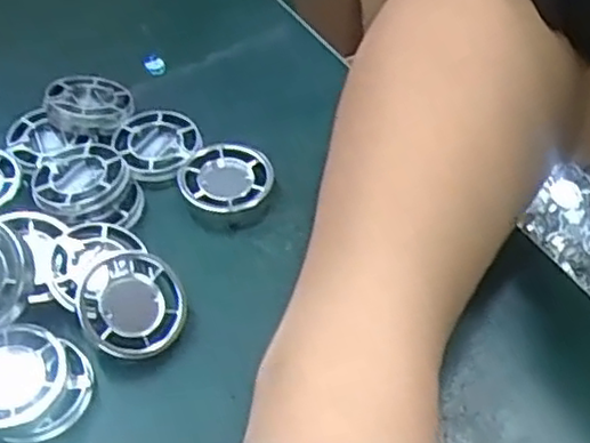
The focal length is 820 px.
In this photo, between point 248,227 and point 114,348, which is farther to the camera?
point 248,227

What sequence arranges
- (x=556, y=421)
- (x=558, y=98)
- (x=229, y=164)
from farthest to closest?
(x=229, y=164)
(x=558, y=98)
(x=556, y=421)

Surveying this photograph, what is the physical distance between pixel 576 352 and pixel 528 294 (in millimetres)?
27

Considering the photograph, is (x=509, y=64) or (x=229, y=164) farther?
(x=229, y=164)

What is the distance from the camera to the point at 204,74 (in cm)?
39.3

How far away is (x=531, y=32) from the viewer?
1.014 ft

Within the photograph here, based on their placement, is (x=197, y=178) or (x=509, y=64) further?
(x=197, y=178)

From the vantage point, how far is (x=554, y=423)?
28.2cm

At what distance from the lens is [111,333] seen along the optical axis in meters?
0.283

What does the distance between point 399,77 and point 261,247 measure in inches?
3.42

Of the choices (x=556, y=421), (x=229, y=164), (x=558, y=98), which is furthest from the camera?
(x=229, y=164)

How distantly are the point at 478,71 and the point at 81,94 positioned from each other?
18.1 centimetres

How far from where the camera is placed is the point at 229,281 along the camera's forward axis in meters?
0.319

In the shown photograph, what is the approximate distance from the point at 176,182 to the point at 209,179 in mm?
15

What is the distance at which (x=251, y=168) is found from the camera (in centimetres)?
34.6

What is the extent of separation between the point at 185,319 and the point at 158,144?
0.093 metres

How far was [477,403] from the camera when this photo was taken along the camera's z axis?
0.285m

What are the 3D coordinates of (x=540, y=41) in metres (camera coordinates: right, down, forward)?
(0.092, -0.067, 0.310)

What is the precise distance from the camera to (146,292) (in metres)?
0.296

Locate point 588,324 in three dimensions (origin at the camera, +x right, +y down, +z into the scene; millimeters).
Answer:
(110, 39, 311)

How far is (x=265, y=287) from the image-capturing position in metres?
0.320

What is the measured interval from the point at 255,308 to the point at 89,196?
80 millimetres

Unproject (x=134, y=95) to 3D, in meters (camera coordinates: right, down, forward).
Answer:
(-0.074, -0.058, 0.376)
